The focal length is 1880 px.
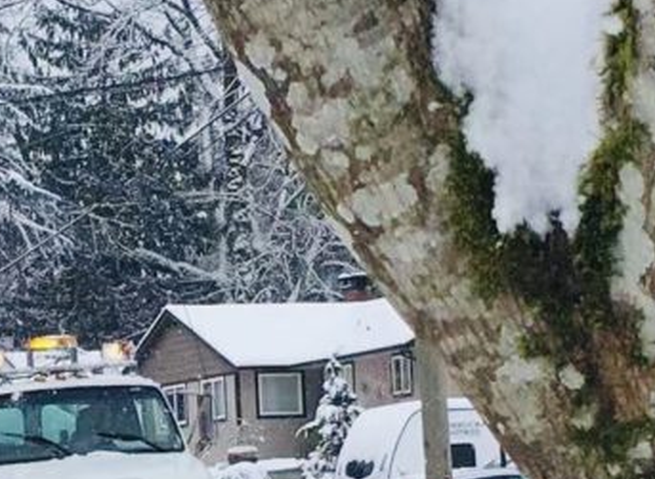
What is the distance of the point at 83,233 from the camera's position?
157 feet

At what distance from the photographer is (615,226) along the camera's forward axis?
224 centimetres

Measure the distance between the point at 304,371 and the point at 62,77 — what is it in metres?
9.77

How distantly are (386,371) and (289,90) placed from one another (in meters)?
46.1

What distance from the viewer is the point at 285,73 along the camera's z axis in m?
2.32

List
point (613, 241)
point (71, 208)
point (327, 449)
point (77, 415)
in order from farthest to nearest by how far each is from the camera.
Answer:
point (71, 208)
point (327, 449)
point (77, 415)
point (613, 241)

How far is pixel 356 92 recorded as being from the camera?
2.28 metres

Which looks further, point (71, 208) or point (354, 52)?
point (71, 208)

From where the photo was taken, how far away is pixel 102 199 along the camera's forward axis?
4874cm

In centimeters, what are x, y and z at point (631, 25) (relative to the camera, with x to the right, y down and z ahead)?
(35, -24, 220)

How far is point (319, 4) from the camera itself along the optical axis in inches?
89.4

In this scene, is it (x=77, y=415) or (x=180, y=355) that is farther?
(x=180, y=355)

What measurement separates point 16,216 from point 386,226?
4053cm

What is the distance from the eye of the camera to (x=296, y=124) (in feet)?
7.67

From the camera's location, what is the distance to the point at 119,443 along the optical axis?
14.4 m

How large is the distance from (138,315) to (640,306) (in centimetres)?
4864

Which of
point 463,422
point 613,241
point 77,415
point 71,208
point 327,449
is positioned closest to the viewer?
point 613,241

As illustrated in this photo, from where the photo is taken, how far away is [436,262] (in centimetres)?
233

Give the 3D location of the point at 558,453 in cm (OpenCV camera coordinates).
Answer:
(28, 26, 232)

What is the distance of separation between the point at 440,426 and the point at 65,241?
88.5 feet

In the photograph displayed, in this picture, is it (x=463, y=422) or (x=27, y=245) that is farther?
(x=27, y=245)

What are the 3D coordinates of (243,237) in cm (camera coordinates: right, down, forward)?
(-229, -5, 5137)

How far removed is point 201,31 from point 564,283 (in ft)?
150
